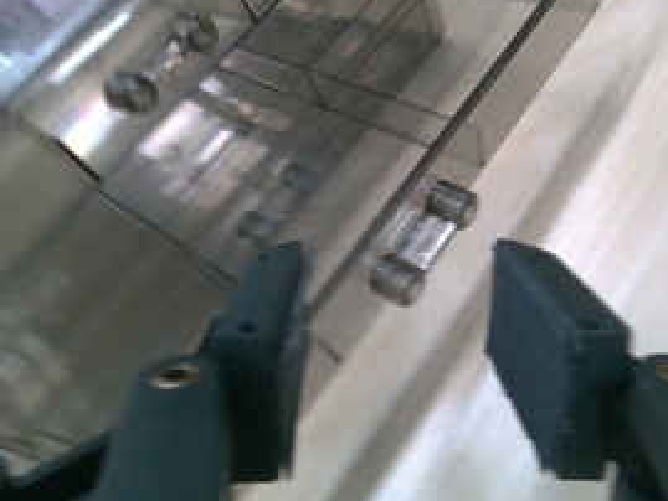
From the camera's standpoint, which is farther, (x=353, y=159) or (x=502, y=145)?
(x=353, y=159)

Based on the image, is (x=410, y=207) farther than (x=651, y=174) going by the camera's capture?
No

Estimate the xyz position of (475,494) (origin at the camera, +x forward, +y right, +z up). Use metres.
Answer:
(0.141, 0.037, -0.065)

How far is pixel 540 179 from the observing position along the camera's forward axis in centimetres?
18.6

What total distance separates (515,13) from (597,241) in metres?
0.126

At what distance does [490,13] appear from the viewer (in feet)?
0.801

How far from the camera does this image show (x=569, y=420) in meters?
0.069

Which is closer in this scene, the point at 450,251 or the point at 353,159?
the point at 450,251

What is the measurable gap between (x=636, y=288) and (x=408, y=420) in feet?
0.253

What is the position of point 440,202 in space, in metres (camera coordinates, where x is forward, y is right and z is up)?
(0.125, 0.025, 0.011)

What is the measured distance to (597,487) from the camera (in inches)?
5.19

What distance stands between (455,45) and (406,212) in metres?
0.147

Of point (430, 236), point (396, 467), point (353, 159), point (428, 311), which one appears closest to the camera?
point (430, 236)

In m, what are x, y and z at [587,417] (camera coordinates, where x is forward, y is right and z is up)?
(0.069, 0.033, -0.022)

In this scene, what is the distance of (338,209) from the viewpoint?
0.695 feet

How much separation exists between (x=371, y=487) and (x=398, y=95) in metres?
0.160

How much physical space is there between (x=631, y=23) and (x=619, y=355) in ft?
0.643

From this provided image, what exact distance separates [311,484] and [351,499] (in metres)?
0.013

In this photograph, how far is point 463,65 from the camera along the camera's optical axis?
0.759 ft

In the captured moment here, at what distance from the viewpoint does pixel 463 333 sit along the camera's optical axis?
0.166 meters

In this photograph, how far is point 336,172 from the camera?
22.3 centimetres

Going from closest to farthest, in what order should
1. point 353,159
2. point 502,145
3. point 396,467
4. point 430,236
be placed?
point 430,236, point 396,467, point 502,145, point 353,159

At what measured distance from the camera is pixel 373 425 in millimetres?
161
